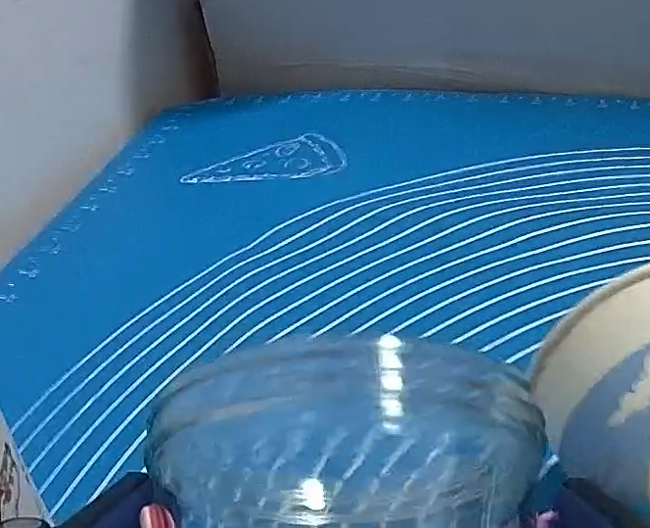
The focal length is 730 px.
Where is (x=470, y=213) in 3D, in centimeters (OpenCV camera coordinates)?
(6.4, -2.3, 32.0)

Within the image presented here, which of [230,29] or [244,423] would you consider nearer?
[244,423]

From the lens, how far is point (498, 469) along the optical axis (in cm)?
11.8

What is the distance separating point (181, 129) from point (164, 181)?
2.80 inches

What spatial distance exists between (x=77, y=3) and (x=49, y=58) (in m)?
0.043

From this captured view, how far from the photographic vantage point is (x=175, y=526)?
12.2 cm

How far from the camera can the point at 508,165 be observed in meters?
0.354

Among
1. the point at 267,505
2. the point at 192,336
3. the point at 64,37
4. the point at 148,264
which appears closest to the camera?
the point at 267,505

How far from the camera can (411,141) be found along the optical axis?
38.9cm

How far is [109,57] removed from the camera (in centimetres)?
43.0

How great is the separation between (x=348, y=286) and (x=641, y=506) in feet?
0.556

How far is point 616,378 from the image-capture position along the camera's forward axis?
146 millimetres

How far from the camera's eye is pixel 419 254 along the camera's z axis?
29.8 centimetres

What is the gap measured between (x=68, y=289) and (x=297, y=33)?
248mm

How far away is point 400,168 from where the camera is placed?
14.33 inches

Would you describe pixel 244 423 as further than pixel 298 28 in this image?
No

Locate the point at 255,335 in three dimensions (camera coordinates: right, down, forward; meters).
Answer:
(-0.026, 0.026, 0.268)
